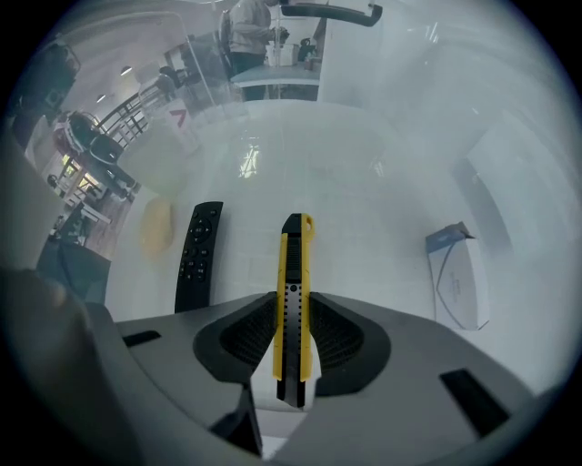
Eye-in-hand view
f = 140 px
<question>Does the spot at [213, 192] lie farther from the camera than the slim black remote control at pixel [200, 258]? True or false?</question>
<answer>true</answer>
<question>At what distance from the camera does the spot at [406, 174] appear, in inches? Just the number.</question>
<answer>7.9</answer>
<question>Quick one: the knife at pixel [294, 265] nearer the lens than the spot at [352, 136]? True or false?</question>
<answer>true</answer>
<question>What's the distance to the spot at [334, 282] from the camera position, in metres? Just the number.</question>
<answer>0.141</answer>
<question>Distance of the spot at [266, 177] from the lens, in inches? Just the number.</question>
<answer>7.6</answer>
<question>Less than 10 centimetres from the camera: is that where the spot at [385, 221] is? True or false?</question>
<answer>false</answer>
